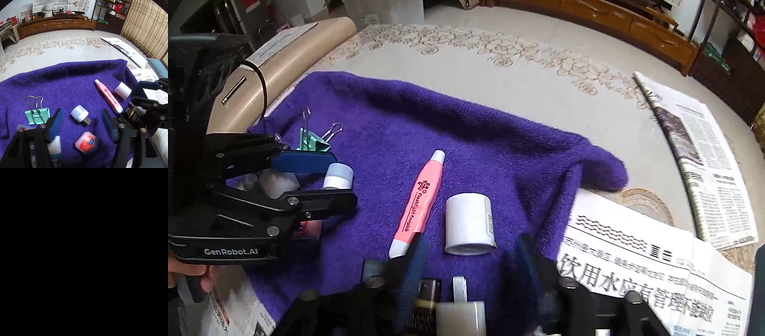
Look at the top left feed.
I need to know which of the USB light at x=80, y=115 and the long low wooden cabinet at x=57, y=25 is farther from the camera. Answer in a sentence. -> The more distant is the long low wooden cabinet.
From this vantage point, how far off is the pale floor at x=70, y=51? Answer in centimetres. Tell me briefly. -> About 24.8cm.
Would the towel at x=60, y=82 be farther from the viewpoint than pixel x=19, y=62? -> No.
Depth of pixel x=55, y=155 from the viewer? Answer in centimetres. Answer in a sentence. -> I'd say 6.4cm.
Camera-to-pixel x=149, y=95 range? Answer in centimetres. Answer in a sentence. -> The camera is 20.1cm from pixel x=149, y=95.
